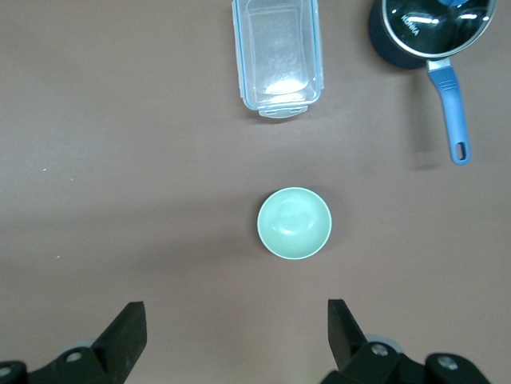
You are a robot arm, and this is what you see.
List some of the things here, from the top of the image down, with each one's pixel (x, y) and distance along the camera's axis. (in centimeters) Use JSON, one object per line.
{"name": "glass pot lid", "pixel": [425, 29], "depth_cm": 49.2}
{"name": "blue saucepan", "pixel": [406, 34], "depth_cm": 49.2}
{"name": "clear plastic food container", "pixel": [279, 42], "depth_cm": 52.9}
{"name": "mint green bowl", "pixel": [295, 223], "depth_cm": 60.6}

